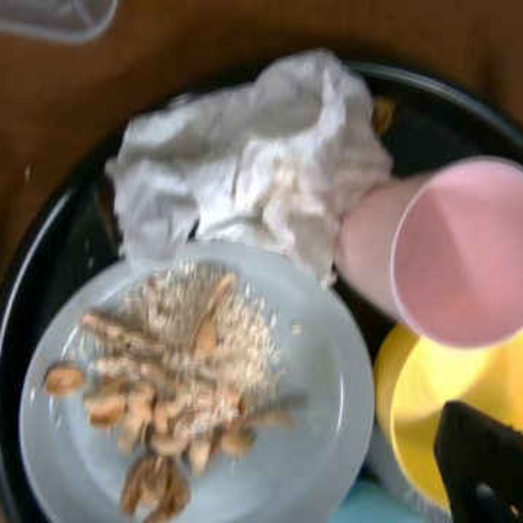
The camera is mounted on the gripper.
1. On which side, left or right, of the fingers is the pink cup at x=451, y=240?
Right.
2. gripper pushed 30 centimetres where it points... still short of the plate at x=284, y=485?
No.
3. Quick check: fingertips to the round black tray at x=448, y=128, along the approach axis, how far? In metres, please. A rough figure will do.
Approximately 0.20 metres.
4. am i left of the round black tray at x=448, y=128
Yes.
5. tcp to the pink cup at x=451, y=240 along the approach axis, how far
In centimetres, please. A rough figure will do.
Approximately 15 centimetres.
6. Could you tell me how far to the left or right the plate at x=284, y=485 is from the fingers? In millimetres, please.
Right by 43 millimetres.
